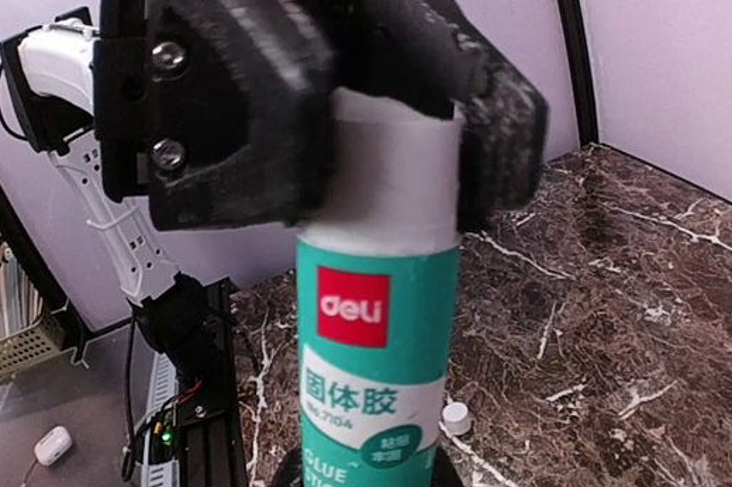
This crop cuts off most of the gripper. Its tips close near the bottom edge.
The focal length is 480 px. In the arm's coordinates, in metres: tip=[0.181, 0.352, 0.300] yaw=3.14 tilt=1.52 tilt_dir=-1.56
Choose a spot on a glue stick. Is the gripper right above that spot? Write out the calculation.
Glue stick: pixel (380, 249)
Where the gripper would land: below the image
Error right in the image ≈ 0.018 m
Error up in the image ≈ -0.008 m, after correcting for the viewing angle (in raw pixels, the point is above the landing spot)
Image right, in the arm's axes = (cos(yaw), sin(yaw)) = (cos(3.14), sin(3.14)) = (-1.000, 0.002)
Image up, in the arm's axes = (-sin(yaw), cos(yaw)) = (-0.002, -1.000)
Move = error right × image right + error up × image up = 0.018 × (-1.000, 0.002) + (-0.008) × (-0.002, -1.000) = (-0.018, 0.008) m
Target = tip + move = (0.181, 0.352) + (-0.018, 0.008) = (0.163, 0.360) m
Distance to move = √((-0.018)² + 0.008²) = 0.01970 m
Lined up (within 0.02 m)? 0.01970 < 0.02, so yes
